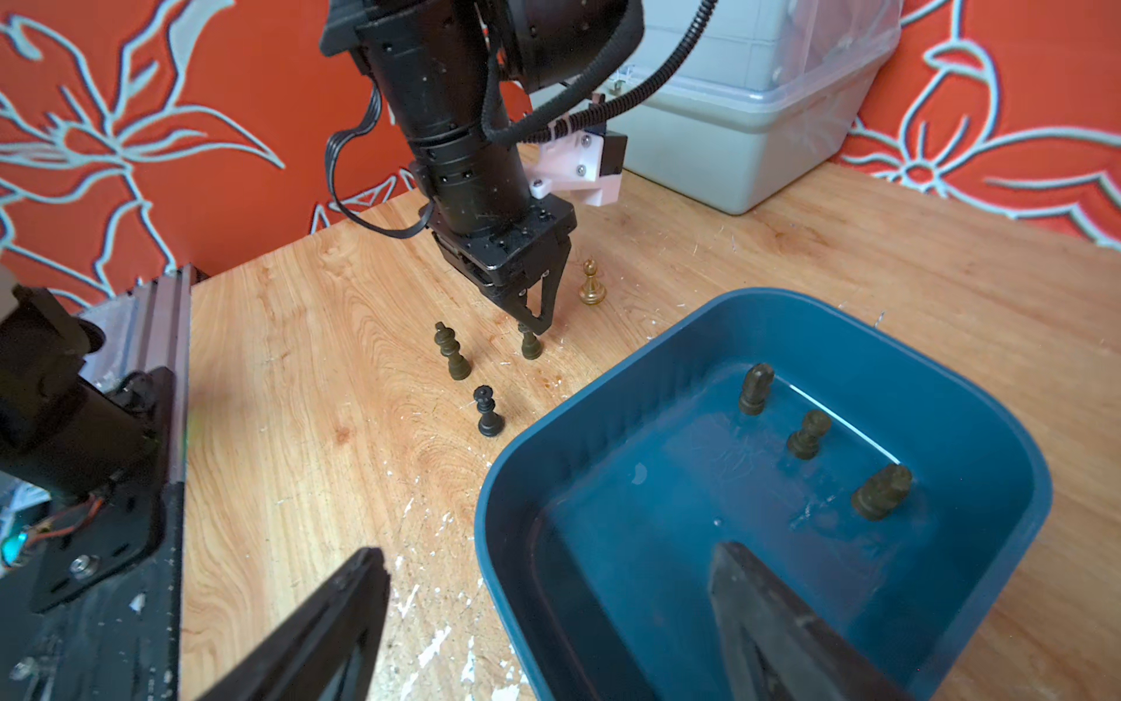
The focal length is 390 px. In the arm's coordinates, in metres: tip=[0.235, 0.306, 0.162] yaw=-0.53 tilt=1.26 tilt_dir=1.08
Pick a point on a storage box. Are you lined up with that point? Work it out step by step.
Storage box: pixel (594, 437)
Where the gripper would land if it went straight down: (587, 670)
Gap right in the picture ≈ 0.013 m
Gap up in the picture ≈ 0.108 m
Picture right, in the arm's axes = (cos(yaw), sin(yaw)) = (cos(-0.53), sin(-0.53)) = (0.863, -0.506)
Picture up, in the arm's axes = (-sin(yaw), cos(yaw)) = (0.506, 0.863)
Move = gap right · picture right + gap up · picture up = 0.013 · (0.863, -0.506) + 0.108 · (0.506, 0.863) = (0.066, 0.087) m
Goal = tip + move = (0.235, 0.306) + (0.066, 0.087) = (0.301, 0.393) m
Distance to move = √(0.066² + 0.087²) = 0.109 m
Lined up (within 0.02 m)? 0.109 ≥ 0.02, so no
